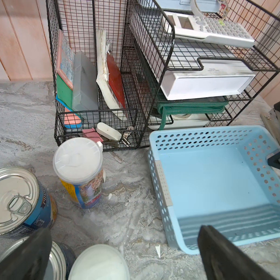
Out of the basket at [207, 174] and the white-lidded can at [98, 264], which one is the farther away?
My answer is the basket.
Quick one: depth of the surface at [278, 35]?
Close to 60.1 cm.
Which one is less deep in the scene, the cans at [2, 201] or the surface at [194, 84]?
The closer one is the cans at [2, 201].
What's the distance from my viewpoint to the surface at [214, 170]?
About 40.9 cm.
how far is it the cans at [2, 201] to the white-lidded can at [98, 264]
They're about 15.1 cm apart.
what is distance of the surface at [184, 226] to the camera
About 32.1 cm.
